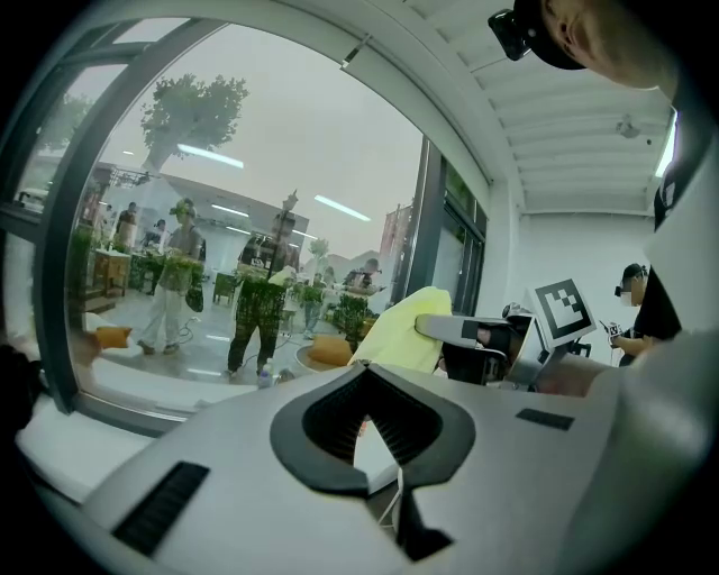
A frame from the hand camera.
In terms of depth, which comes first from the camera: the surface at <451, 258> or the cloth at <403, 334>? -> the cloth at <403, 334>
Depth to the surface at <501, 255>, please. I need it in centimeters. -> ~127.5 cm
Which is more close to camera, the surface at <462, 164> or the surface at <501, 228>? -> the surface at <462, 164>
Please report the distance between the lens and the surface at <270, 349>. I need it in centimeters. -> ~70.5 cm
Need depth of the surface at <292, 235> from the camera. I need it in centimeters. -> ~69.9 cm
